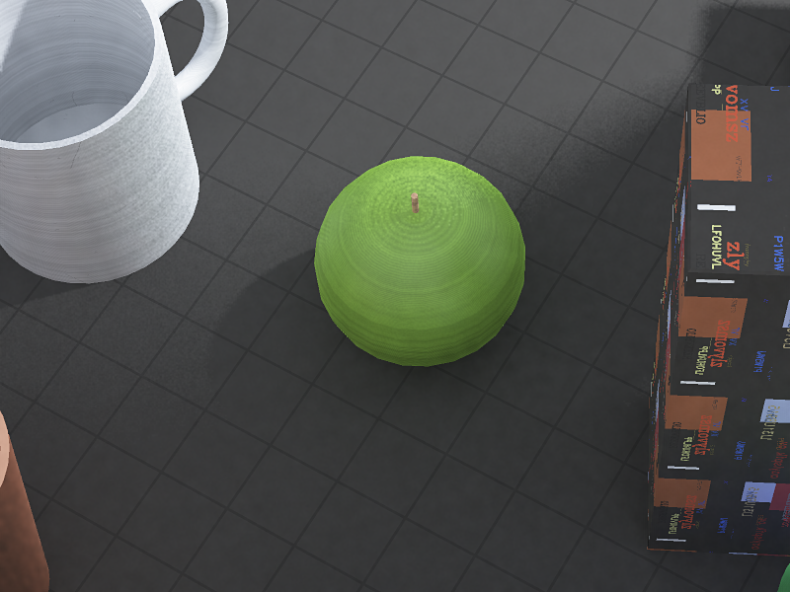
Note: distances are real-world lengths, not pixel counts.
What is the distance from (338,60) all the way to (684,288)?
32.5 cm

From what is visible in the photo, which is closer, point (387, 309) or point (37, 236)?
point (387, 309)

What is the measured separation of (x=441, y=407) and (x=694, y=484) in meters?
0.125

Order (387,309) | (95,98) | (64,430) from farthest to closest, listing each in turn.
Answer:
(95,98), (64,430), (387,309)

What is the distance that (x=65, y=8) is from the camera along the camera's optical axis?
0.804 metres

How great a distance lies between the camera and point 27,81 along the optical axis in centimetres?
83.4

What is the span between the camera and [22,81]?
83.2cm

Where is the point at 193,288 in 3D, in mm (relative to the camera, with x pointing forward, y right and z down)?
(819, -82, -3)

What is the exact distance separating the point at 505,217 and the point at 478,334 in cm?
4.5

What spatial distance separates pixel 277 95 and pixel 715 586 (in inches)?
11.17

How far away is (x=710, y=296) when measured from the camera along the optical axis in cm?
58.2

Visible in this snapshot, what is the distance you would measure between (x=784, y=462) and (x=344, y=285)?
0.177m

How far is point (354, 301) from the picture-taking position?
2.454 feet

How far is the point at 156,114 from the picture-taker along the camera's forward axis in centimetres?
76.3

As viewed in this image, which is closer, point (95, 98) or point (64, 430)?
point (64, 430)

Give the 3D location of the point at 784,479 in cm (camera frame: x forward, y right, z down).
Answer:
(68.8, 13.3, 6.3)

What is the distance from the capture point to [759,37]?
865 mm

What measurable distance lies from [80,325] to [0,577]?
145mm

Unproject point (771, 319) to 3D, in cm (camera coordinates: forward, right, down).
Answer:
(59.1, 11.1, 0.7)

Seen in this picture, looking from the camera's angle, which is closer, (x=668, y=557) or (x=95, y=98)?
(x=668, y=557)

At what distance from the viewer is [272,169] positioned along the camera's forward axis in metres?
0.845

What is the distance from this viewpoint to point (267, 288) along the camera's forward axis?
2.681 feet

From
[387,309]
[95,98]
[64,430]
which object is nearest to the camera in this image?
[387,309]
